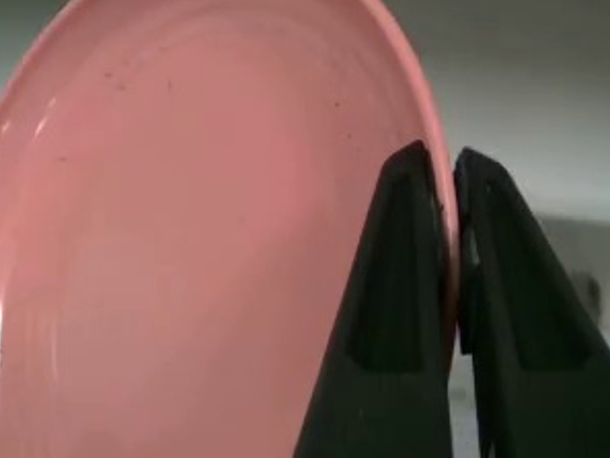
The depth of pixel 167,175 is 17.3cm.
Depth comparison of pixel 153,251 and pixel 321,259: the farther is pixel 153,251.
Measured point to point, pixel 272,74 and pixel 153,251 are 5.6cm apart.
